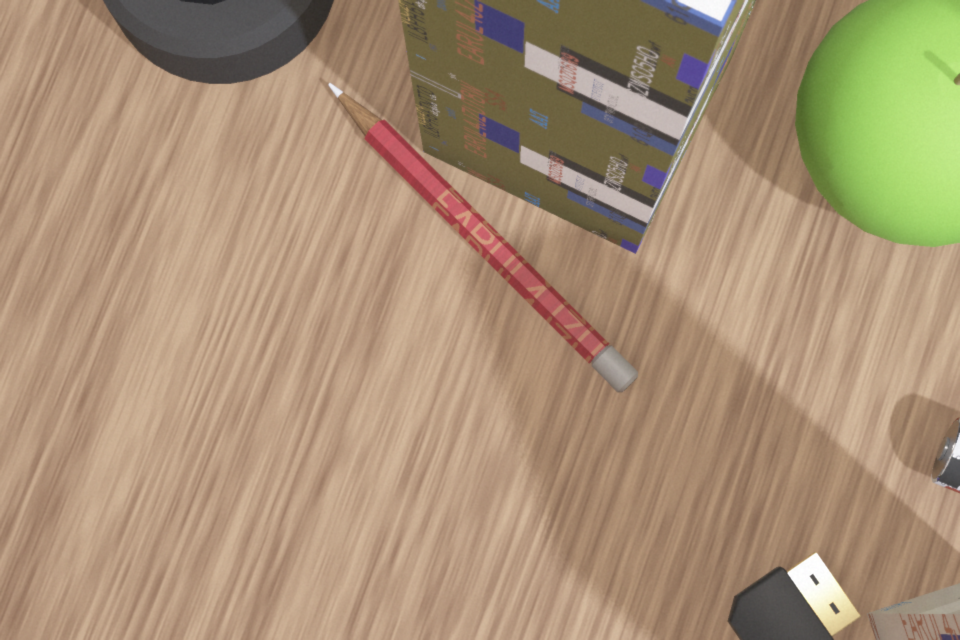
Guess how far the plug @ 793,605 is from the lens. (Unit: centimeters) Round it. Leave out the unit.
53

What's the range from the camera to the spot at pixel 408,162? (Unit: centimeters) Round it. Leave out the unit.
55

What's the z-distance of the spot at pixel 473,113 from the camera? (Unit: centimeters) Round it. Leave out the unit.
49

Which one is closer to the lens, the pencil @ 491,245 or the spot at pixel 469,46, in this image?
spot at pixel 469,46

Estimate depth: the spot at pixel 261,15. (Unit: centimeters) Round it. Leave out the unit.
54

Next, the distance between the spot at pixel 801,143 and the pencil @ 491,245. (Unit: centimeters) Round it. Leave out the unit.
10

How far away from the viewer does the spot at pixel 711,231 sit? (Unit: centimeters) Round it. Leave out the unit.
56

